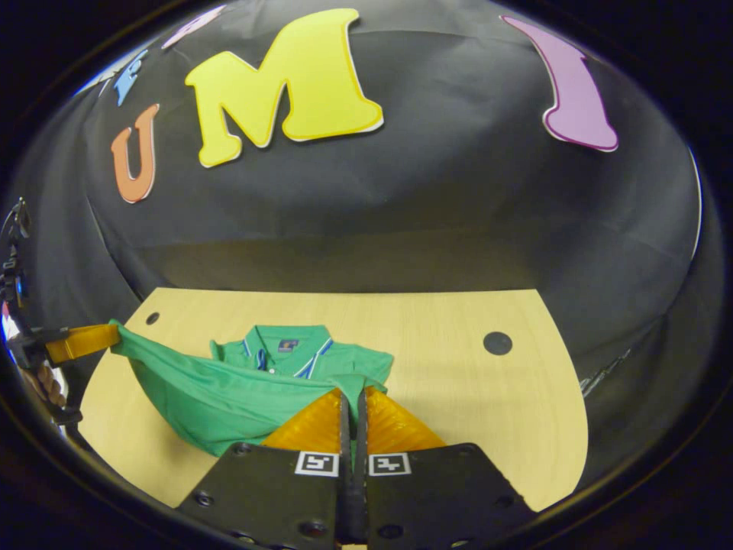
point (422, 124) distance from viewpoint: 250mm.
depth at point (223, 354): 384mm.
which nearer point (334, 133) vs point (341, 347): Point (334, 133).
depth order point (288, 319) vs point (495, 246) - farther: Point (288, 319).
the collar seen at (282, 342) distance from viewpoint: 409mm.
